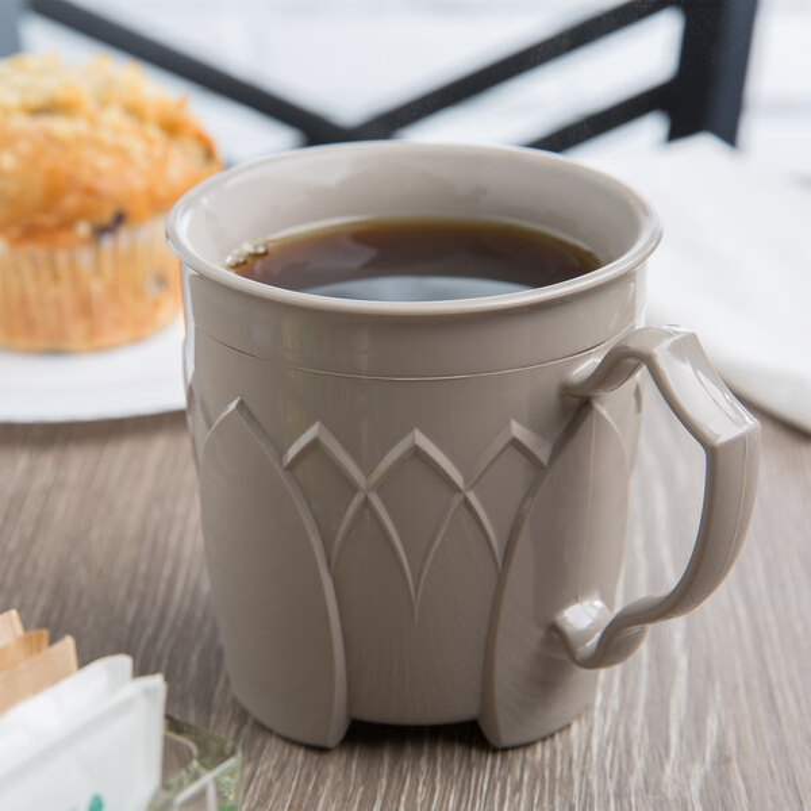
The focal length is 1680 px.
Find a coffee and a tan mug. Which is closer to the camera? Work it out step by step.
Coffee: at (412, 258), depth ≈ 33.3 cm
Tan mug: at (433, 450), depth ≈ 28.2 cm
Compare the depths: 28.2 < 33.3
Answer: tan mug
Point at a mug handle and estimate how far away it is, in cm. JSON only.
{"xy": [721, 487], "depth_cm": 27.1}
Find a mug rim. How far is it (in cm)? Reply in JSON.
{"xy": [438, 306], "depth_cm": 27.1}
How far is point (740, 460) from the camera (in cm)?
27.0
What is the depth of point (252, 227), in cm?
32.4
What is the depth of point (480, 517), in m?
0.29
